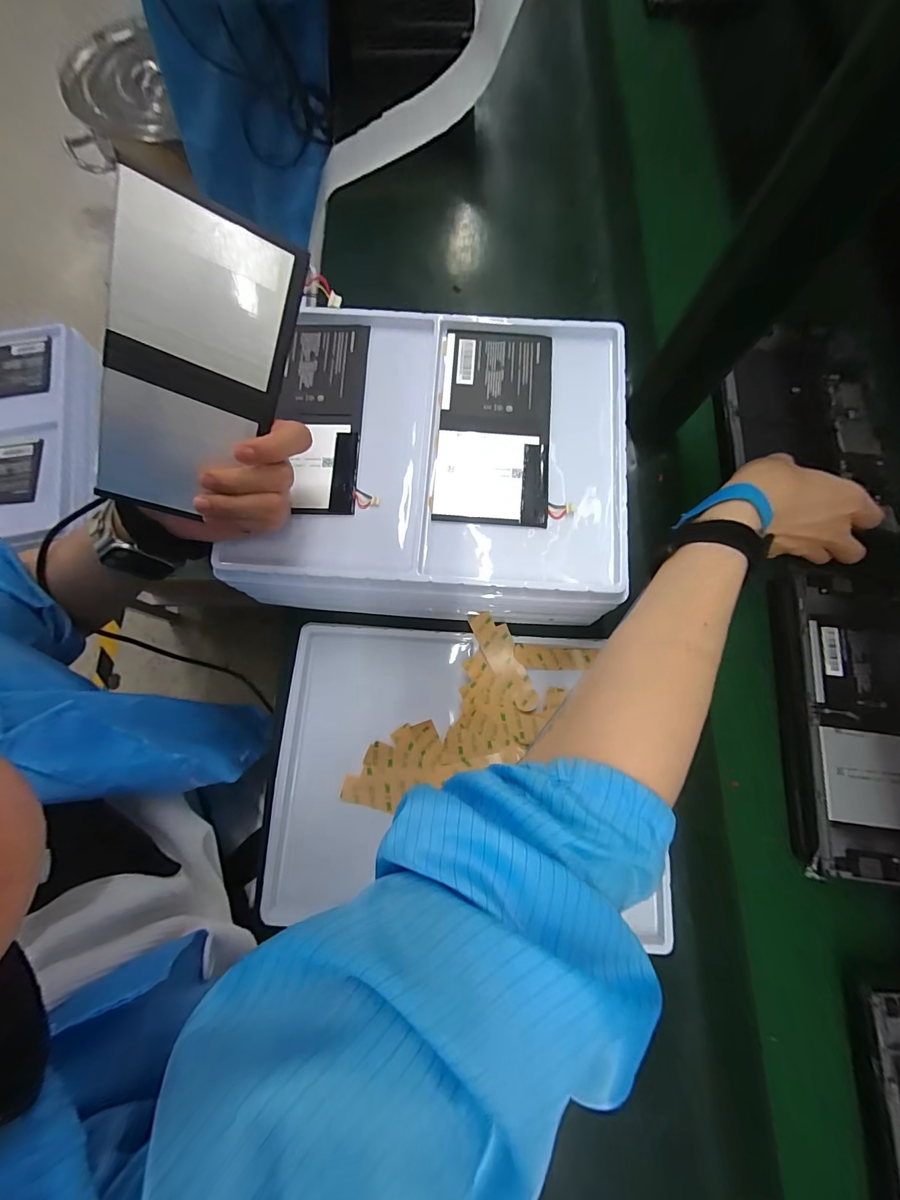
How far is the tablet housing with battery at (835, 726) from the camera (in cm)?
36.5
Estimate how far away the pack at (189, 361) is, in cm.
25.3
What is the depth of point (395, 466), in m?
0.328
